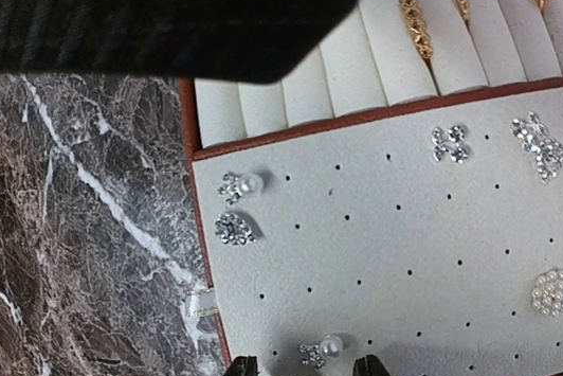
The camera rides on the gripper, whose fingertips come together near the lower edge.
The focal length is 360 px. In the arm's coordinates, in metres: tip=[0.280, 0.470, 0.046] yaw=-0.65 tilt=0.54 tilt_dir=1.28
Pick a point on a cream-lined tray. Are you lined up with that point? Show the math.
Cream-lined tray: pixel (388, 248)
Going straight down, the gripper lands at: (310, 363)
Offset right in the image ≈ 0.022 m
Offset up in the image ≈ 0.036 m
Image right, in the arm's axes = (cos(yaw), sin(yaw)) = (cos(-0.65), sin(-0.65)) = (0.796, -0.605)
Image up, in the arm's axes = (-sin(yaw), cos(yaw)) = (0.605, 0.796)
Move = offset right * image right + offset up * image up = 0.022 * (0.796, -0.605) + 0.036 * (0.605, 0.796) = (0.039, 0.015) m
New position = tip + move = (0.280, 0.470) + (0.039, 0.015) = (0.319, 0.485) m
Distance to move = sqrt(0.039^2 + 0.015^2) = 0.042 m
Lined up (within 0.02 m)? 0.042 >= 0.02, so no
